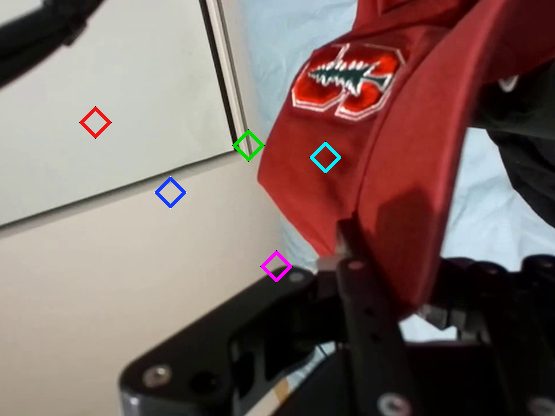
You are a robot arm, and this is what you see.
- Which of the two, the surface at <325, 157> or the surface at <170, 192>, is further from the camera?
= surface at <170, 192>
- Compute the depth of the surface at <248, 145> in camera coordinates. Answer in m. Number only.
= 1.70
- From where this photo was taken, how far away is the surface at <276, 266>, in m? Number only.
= 1.83
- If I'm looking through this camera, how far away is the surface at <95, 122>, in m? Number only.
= 1.52
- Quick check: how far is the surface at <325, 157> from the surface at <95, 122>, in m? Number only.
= 1.52
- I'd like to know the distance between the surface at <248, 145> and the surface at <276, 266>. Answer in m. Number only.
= 0.53
